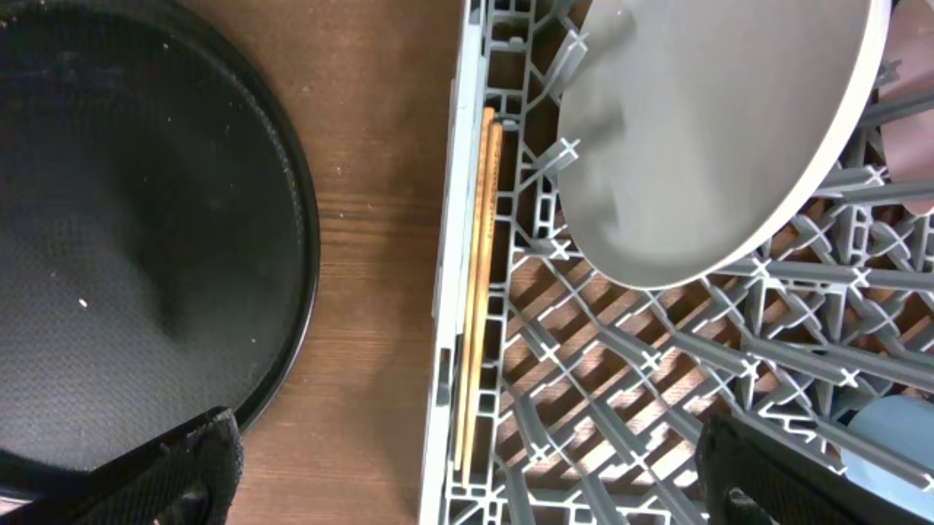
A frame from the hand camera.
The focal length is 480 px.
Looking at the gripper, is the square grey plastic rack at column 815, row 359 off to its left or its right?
right

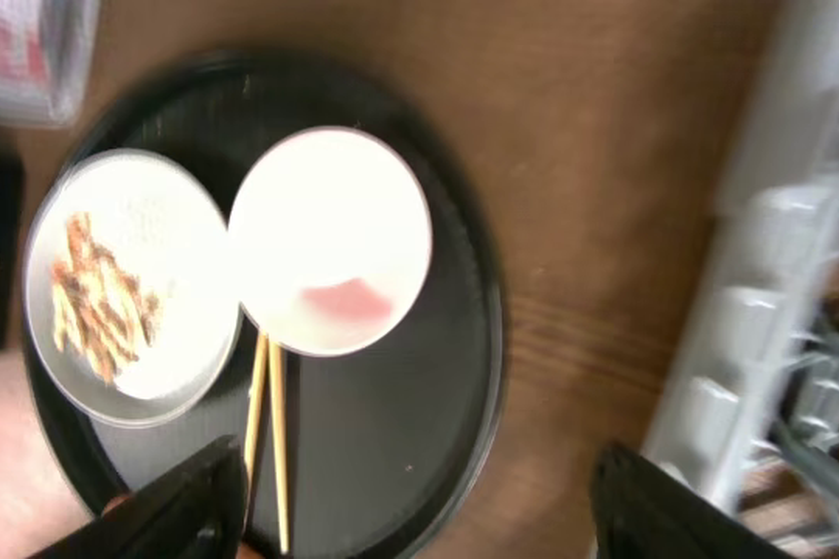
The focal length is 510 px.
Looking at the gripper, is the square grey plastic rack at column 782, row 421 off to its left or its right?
right

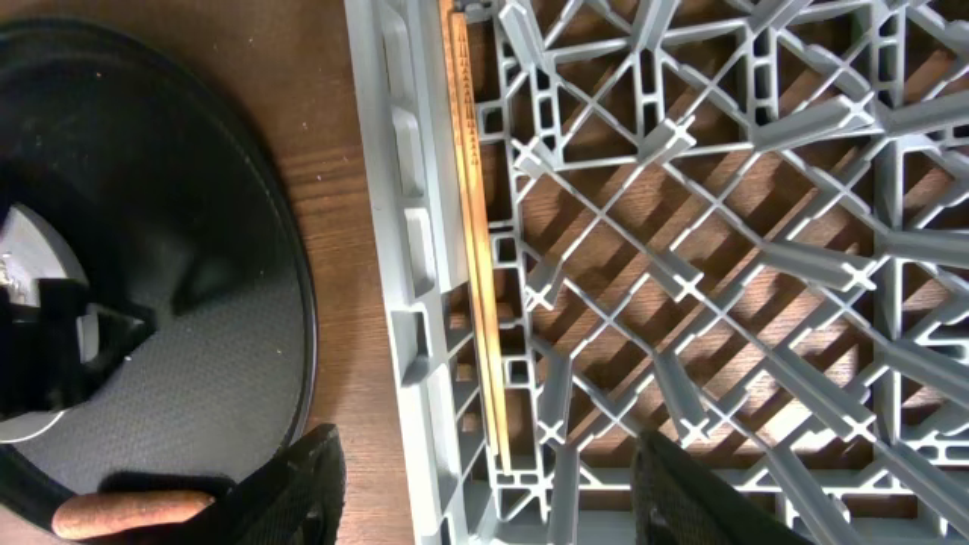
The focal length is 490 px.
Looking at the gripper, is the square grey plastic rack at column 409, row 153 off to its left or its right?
left

